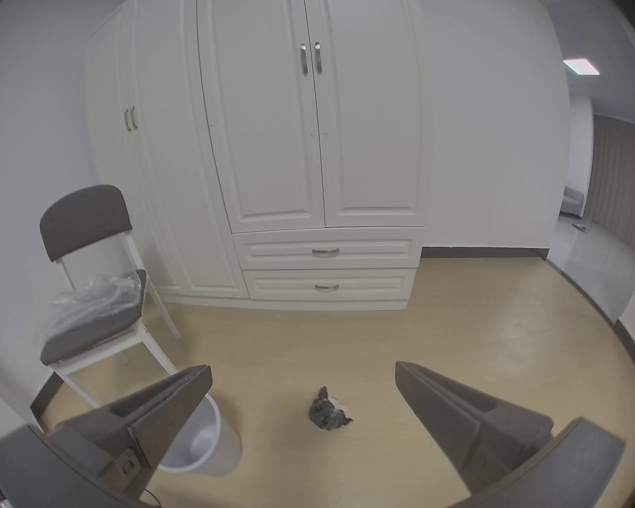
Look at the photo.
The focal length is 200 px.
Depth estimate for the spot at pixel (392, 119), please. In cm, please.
Close to 58.6 cm.
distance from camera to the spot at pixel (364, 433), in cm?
Looks like 47.8 cm.
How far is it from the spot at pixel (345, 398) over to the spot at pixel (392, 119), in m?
Approximately 0.954 m.
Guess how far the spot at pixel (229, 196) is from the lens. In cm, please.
It's roughly 74.3 cm from the lens.
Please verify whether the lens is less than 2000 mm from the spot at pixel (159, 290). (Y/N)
Y
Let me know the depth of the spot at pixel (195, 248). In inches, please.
34.1 in from the camera.
